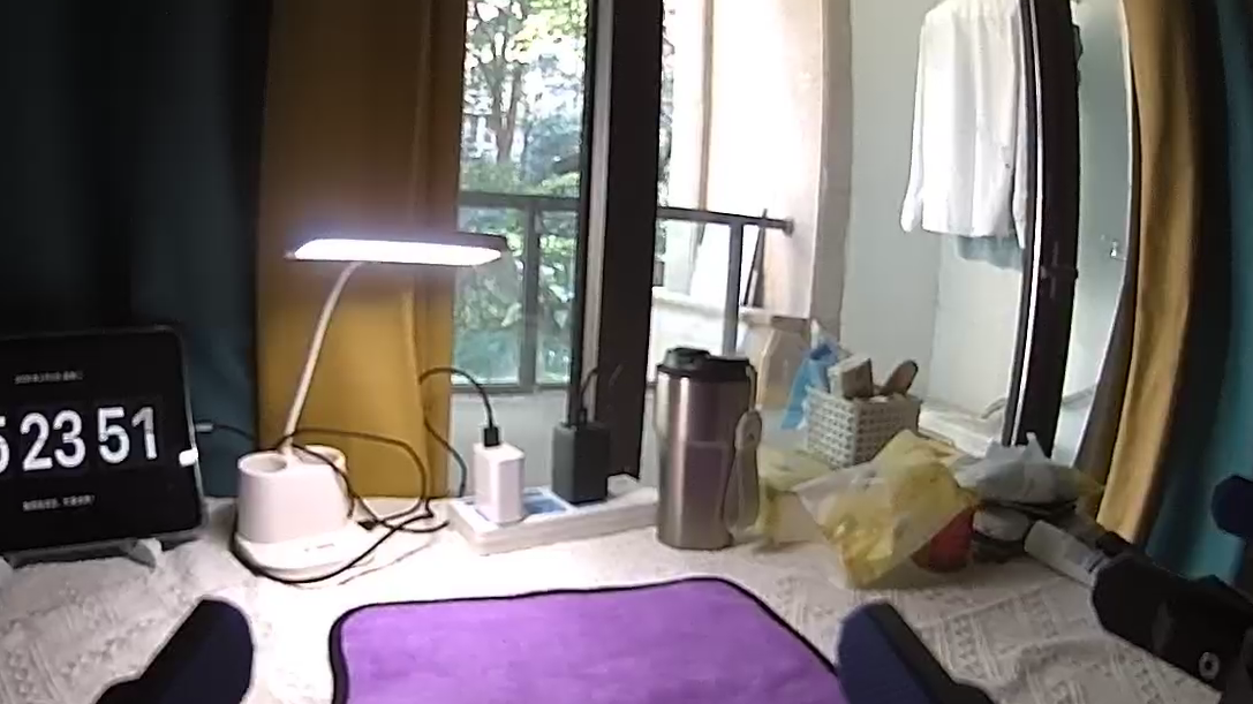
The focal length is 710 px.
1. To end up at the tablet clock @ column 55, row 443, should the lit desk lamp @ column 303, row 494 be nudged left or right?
Left.
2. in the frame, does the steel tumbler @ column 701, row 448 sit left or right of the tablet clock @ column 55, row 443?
Right.
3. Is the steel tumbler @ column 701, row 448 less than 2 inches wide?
Nope.
